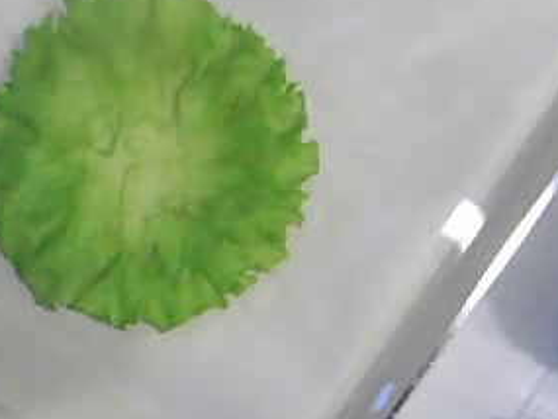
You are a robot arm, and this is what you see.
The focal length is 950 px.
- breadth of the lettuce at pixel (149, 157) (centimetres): 11.4
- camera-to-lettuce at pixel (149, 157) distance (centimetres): 32.1
